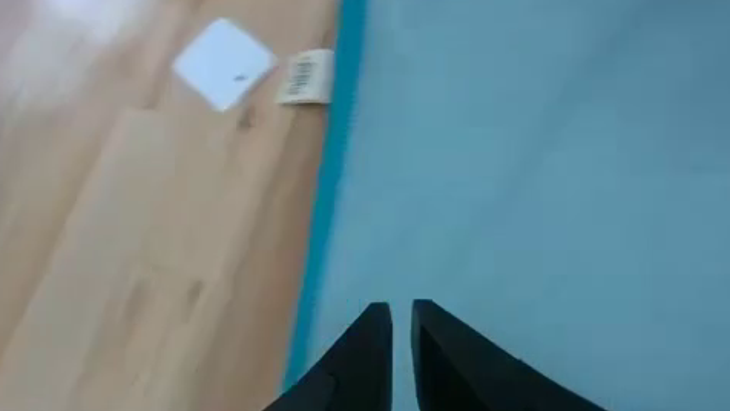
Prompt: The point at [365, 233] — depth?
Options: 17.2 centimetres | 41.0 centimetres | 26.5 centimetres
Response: 17.2 centimetres

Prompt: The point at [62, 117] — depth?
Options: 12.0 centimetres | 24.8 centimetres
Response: 24.8 centimetres

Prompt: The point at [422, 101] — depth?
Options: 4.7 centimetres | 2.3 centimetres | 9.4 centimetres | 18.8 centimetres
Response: 18.8 centimetres

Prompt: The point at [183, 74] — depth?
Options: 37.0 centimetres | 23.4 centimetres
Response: 23.4 centimetres

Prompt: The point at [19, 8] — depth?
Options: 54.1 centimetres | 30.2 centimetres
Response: 30.2 centimetres

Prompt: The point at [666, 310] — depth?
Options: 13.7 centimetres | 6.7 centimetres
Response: 13.7 centimetres

